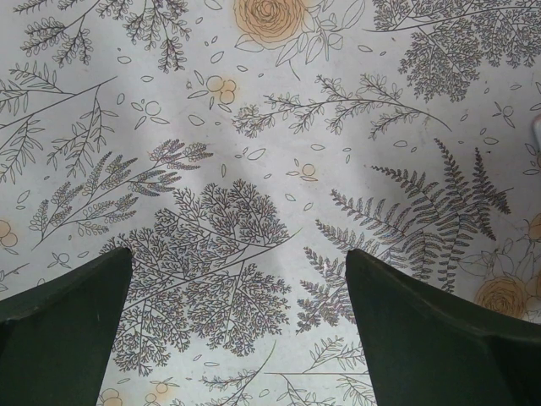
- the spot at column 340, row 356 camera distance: 23 cm.
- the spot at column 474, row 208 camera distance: 24 cm.
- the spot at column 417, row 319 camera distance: 9 cm.
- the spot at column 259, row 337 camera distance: 22 cm.
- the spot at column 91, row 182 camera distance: 19 cm.
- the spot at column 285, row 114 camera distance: 21 cm.
